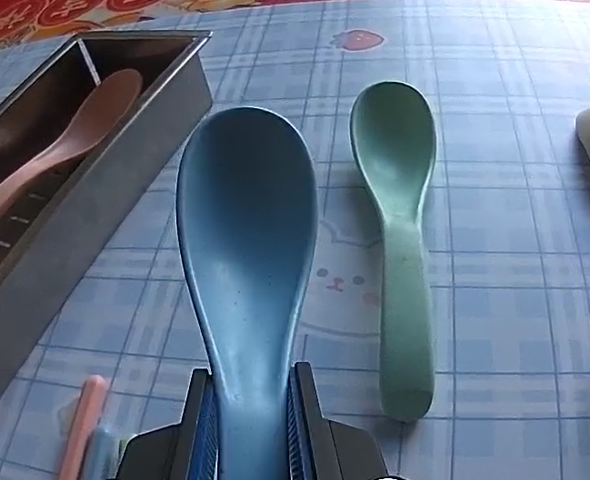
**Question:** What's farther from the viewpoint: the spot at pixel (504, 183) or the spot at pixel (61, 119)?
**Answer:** the spot at pixel (61, 119)

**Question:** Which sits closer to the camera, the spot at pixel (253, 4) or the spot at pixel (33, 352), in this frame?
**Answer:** the spot at pixel (33, 352)

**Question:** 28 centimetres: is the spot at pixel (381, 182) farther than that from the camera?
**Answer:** no

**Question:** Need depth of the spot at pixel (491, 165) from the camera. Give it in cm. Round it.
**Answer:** 23 centimetres

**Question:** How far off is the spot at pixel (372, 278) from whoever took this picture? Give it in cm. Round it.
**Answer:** 21 centimetres

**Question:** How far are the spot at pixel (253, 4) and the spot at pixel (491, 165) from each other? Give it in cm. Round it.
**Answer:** 22 centimetres

